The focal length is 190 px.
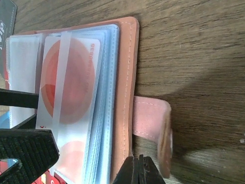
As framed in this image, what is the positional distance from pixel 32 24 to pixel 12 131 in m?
0.129

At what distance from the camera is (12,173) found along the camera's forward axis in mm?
83

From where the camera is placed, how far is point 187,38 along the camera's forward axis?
0.278 feet

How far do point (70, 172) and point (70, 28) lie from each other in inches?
3.75

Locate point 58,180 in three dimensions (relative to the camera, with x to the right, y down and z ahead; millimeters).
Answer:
(-55, 76, 166)

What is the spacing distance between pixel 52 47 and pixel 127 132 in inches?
2.98

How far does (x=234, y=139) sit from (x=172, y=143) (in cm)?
2.8

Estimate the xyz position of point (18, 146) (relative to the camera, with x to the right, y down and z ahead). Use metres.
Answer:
(-0.043, 0.023, 0.081)

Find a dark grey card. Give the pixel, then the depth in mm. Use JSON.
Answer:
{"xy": [2, 28], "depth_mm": 227}

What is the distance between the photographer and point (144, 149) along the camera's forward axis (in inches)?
4.09

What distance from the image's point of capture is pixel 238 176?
7.4 cm

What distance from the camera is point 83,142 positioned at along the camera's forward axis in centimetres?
11.0

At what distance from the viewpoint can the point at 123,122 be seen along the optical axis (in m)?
0.102

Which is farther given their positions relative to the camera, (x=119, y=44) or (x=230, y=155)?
(x=119, y=44)

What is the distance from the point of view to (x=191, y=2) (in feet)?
0.271

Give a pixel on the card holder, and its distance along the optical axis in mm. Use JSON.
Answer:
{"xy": [127, 78], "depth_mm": 100}

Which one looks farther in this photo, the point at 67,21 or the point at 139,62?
the point at 67,21

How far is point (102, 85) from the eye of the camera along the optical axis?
0.335 feet

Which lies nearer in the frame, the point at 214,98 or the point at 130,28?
the point at 214,98
